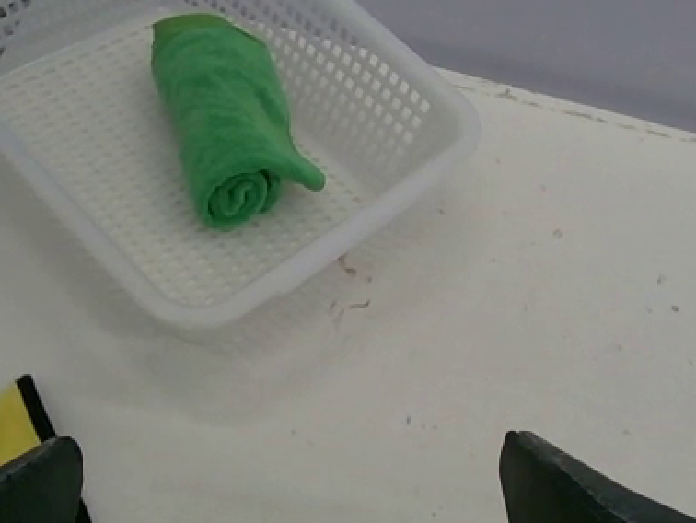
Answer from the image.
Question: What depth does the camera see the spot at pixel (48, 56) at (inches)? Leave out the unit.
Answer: 22.8

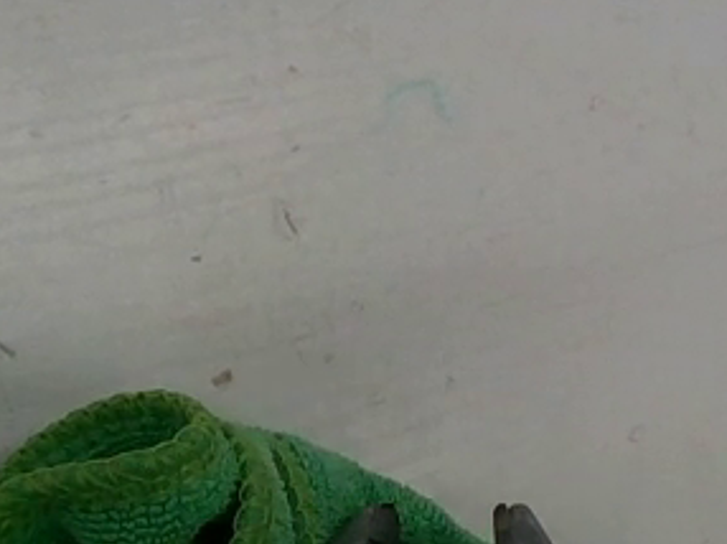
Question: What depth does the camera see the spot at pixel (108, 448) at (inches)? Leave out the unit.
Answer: 5.7

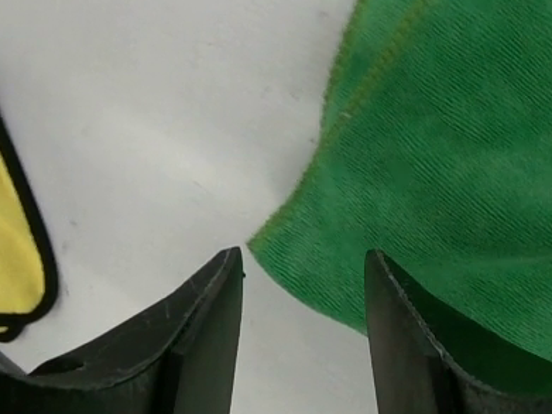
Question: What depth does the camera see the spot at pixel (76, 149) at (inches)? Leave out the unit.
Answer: 11.1

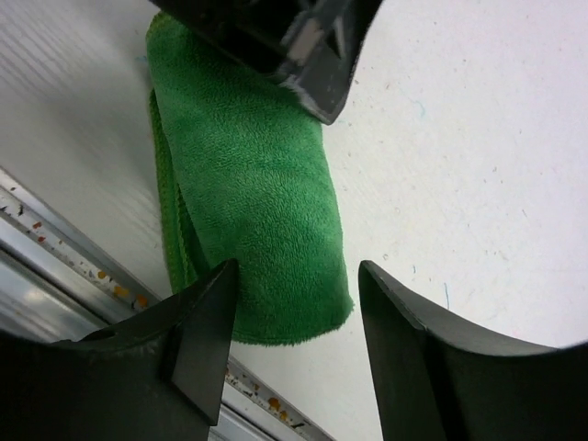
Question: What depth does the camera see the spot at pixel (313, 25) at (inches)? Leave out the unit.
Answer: 3.4

